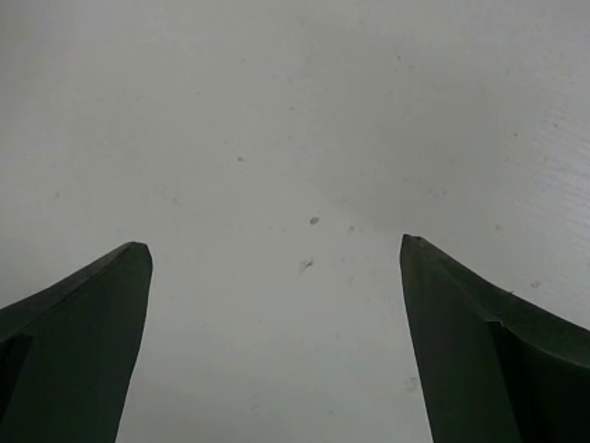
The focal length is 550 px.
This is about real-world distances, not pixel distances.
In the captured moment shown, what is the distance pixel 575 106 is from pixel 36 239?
0.385 meters

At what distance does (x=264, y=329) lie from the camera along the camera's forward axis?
339mm

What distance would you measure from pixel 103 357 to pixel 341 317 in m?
0.220

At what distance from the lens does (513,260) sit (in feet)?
0.953

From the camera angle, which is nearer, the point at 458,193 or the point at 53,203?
the point at 458,193

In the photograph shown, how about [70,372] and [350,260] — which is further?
[350,260]

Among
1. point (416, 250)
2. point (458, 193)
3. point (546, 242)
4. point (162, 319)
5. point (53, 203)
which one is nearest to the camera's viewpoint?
point (416, 250)

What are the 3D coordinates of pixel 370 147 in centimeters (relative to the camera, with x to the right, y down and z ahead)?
(4.6, -4.5, 33.4)

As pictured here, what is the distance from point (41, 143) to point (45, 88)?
0.164 ft

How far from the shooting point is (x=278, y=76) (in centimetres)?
37.0

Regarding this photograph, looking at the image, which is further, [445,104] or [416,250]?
[445,104]

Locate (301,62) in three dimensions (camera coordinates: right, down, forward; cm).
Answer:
(0.5, -10.7, 36.5)

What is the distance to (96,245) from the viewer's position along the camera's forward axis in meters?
0.403

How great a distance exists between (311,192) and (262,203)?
3.4 centimetres

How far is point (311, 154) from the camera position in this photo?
34.9cm

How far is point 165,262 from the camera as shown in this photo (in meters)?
0.377

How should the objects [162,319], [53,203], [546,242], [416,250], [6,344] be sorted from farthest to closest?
[53,203], [162,319], [546,242], [416,250], [6,344]

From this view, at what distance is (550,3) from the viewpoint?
0.306 metres

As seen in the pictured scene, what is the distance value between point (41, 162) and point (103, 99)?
74 mm

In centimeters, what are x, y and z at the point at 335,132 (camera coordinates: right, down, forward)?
(2.5, -5.6, 34.5)

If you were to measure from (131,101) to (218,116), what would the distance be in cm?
8.2

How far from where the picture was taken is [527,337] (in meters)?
0.081

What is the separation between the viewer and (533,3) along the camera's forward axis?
0.310 metres
